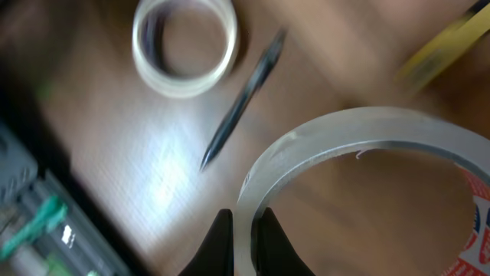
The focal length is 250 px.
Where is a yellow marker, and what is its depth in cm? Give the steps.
Pixel: (460, 35)
Endpoints: (438, 34), (457, 58)
Apparent span = sqrt((457 - 438)^2 + (58 - 34)^2) = 31 px
True span ≈ 2.4 cm
Depth = focal length * true span / apparent span = 250 * 2.4 / 31 = 19.4 cm
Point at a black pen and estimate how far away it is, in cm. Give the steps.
Pixel: (269, 58)
Endpoints: (201, 170), (285, 32)
Apparent span = sqrt((285 - 201)^2 + (170 - 32)^2) = 162 px
True span ≈ 14.9 cm
Depth = focal length * true span / apparent span = 250 * 14.9 / 162 = 23.0 cm
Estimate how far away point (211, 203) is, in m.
0.248
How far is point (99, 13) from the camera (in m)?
0.235
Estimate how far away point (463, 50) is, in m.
0.195
